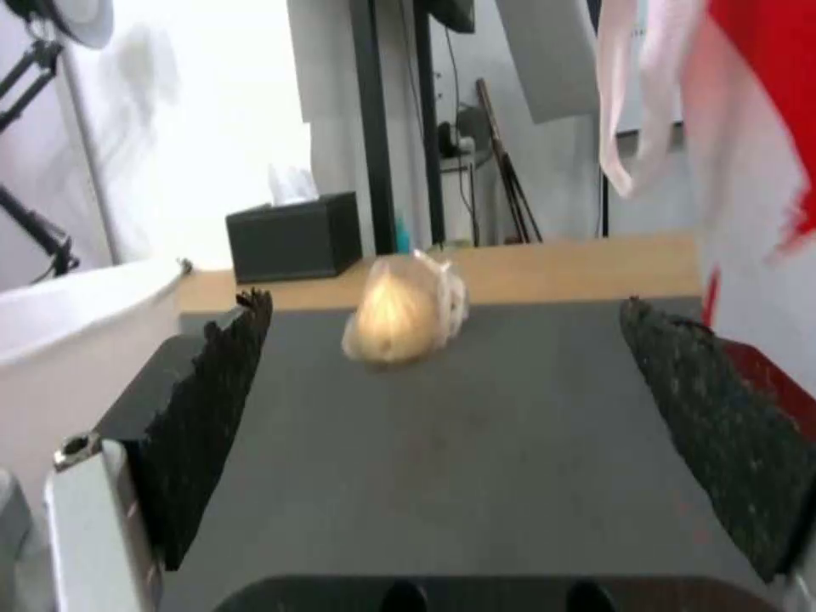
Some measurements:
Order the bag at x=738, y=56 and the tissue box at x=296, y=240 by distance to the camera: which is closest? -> the bag
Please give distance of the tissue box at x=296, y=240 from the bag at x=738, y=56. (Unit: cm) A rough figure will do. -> approx. 62 centimeters
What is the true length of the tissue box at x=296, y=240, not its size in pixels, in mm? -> approx. 224 millimeters
